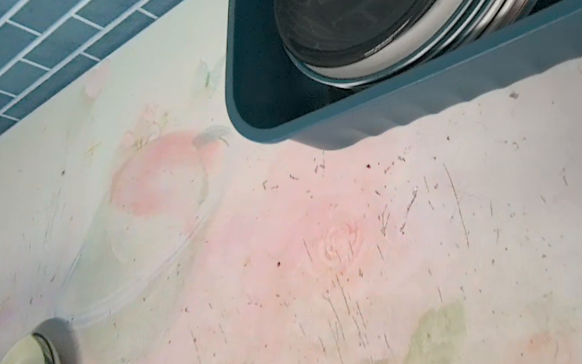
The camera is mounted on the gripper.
The spot at pixel (x=186, y=172) appears at a camera distance of 0.490 m.
The spot at pixel (x=570, y=36) appears at a camera distance of 0.213 m.
The spot at pixel (x=556, y=71) appears at a camera distance of 0.255 m.
The spot at pixel (x=410, y=91) appears at a camera distance of 0.249 m.
The spot at pixel (x=89, y=215) appears at a camera distance of 0.596 m.
